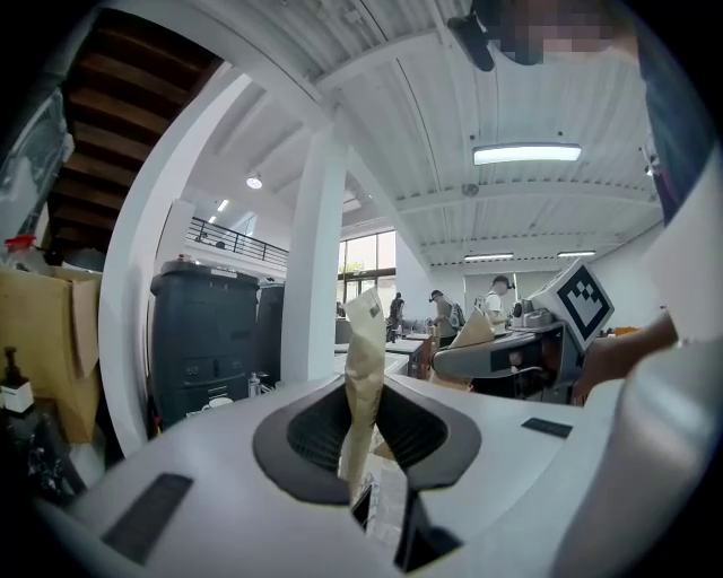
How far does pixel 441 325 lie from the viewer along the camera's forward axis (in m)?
2.812

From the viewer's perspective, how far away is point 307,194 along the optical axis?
97.9cm

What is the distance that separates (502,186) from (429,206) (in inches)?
40.66

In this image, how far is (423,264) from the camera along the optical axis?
461.2 cm

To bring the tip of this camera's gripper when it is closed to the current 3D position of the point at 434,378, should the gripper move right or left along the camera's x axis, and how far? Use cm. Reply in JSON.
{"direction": "right", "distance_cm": 7.4}

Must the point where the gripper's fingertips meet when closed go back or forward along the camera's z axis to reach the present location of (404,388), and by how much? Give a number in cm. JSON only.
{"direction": "back", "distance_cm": 3.1}

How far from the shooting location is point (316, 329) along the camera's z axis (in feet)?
2.772

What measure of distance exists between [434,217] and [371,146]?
1.822m

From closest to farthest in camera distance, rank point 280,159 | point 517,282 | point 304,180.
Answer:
point 304,180 → point 280,159 → point 517,282

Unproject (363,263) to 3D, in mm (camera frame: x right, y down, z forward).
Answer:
(113, -1056, 6650)

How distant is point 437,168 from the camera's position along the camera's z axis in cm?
172.4

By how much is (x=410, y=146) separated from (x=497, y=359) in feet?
7.048

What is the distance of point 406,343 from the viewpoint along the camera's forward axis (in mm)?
2122

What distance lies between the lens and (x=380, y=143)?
1.491m

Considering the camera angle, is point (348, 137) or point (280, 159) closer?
point (348, 137)

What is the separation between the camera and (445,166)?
1664 millimetres

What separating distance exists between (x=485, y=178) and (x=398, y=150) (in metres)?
1.196

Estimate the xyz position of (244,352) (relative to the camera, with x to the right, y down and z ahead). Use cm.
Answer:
(-62.3, 33.8, 78.8)

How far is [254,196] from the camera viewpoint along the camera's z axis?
15.664 feet

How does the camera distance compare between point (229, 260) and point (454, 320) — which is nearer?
point (454, 320)

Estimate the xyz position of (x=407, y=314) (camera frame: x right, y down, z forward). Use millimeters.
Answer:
(1554, 800, 5512)

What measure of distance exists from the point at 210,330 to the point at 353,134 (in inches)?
72.86

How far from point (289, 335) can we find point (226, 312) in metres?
0.352

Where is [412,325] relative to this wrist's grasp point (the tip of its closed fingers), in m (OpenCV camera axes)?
(1.593, 1.027, 4.908)

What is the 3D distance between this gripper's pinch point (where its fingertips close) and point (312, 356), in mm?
789

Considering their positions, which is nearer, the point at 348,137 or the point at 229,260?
the point at 348,137

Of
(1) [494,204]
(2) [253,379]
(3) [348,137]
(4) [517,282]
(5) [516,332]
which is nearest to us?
(5) [516,332]
